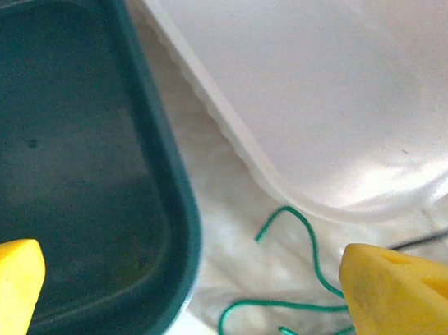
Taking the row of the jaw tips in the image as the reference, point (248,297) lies below it.
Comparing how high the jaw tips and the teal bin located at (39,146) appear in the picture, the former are lower.
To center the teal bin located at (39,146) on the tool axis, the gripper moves 0.097m to the left and 0.021m down.
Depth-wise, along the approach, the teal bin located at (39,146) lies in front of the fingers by 0.111m.
